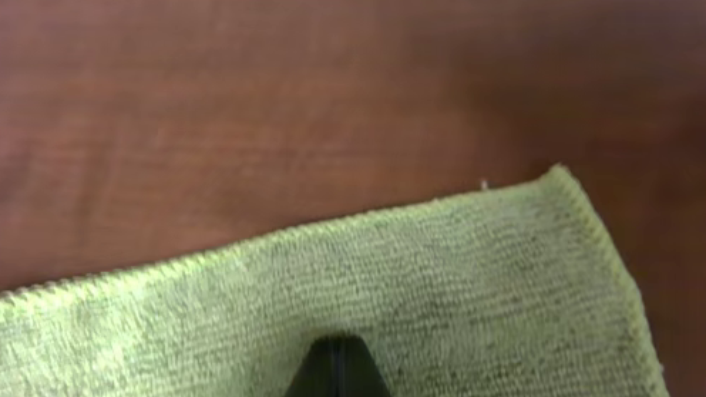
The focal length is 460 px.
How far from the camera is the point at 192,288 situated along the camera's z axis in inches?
4.08

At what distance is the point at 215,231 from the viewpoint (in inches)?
4.28

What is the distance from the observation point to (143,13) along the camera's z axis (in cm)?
12.8

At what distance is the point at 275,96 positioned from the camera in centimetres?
11.9

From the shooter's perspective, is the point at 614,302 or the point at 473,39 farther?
the point at 473,39

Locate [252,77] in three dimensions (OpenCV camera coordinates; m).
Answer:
(-0.026, -0.032, 0.121)

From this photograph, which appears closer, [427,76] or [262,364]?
[262,364]

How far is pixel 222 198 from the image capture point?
0.111 meters

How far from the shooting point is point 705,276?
104 mm

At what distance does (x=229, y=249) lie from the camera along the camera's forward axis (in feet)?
0.351

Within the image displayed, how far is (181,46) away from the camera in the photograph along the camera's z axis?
0.408ft

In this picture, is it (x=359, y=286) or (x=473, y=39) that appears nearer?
(x=359, y=286)

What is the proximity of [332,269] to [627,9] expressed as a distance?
0.105 metres

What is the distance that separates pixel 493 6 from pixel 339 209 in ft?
0.231

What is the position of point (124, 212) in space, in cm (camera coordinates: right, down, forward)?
(-5.6, 0.3, 11.0)

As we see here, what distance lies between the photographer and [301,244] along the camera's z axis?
0.107 m

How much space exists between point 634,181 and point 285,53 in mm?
92

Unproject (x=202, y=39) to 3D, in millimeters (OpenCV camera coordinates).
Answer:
(-41, -44, 125)

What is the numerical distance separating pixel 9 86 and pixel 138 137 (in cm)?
4.2
